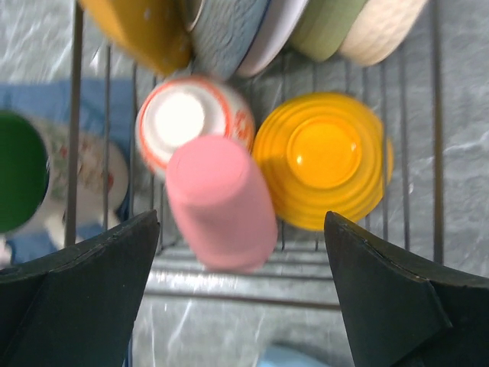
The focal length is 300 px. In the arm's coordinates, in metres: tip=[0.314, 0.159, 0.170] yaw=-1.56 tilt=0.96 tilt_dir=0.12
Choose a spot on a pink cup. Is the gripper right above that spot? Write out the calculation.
Pink cup: at (219, 200)
Where the gripper would land: (256, 215)
Error right in the picture: about -0.019 m
Error up in the picture: about 0.009 m
Picture right, in the arm's axes = (cos(yaw), sin(yaw)) = (cos(-1.56), sin(-1.56)) = (0.011, -1.000)
Picture up, in the arm's axes = (-sin(yaw), cos(yaw)) = (1.000, 0.011)
Move = error right * picture right + error up * picture up = -0.019 * (0.011, -1.000) + 0.009 * (1.000, 0.011) = (0.009, 0.019) m
New position = tip + move = (0.314, 0.159) + (0.009, 0.019) = (0.323, 0.178) m
Distance to move = sqrt(0.009^2 + 0.019^2) = 0.021 m
Lined up (within 0.02 m)? 0.021 >= 0.02, so no
